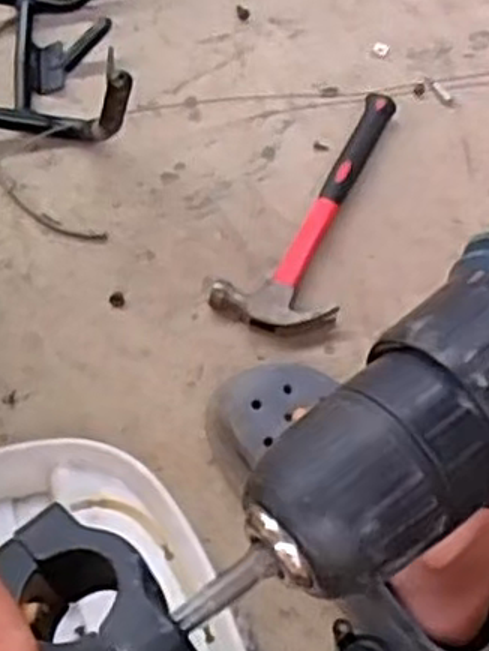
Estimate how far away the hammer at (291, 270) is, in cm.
83.8
